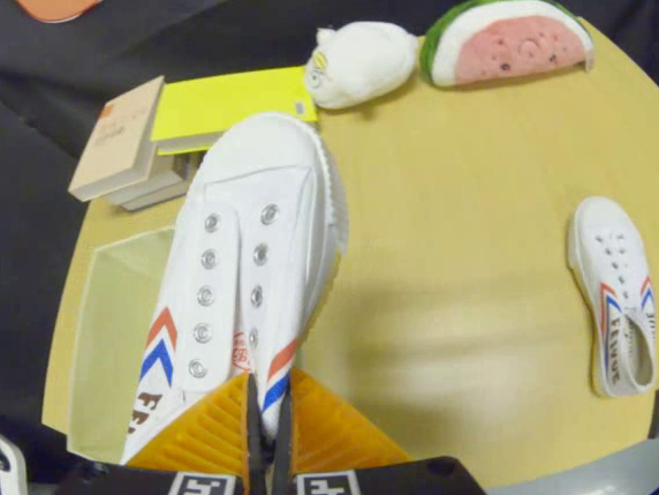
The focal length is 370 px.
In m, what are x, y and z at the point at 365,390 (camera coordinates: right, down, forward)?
(0.044, 0.175, 0.369)

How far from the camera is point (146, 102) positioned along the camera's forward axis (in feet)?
1.761

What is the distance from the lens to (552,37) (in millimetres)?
381

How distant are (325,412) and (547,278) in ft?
1.126

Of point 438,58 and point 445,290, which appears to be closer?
point 445,290

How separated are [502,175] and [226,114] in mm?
405

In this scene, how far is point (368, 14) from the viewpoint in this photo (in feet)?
1.934

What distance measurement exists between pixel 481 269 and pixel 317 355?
21.2 cm

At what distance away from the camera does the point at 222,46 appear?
0.634 m

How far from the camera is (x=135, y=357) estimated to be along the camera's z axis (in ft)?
1.242

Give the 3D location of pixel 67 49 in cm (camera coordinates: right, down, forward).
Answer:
(-56.6, -50.5, 55.3)

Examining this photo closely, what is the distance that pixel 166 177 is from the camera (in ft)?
1.709

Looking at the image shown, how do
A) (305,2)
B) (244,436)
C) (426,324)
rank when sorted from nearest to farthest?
(244,436), (426,324), (305,2)

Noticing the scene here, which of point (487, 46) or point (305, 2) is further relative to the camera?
point (305, 2)

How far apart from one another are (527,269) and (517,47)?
357 millimetres

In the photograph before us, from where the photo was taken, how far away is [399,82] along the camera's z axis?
49.5 cm

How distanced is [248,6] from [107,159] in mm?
430

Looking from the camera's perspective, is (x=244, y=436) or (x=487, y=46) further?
(x=487, y=46)

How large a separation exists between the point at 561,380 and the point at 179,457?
358 mm

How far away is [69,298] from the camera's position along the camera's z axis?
0.560m

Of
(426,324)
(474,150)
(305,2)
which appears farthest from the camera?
(305,2)

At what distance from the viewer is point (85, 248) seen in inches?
23.77

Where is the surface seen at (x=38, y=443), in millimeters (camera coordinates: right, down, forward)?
(-833, 731, 701)
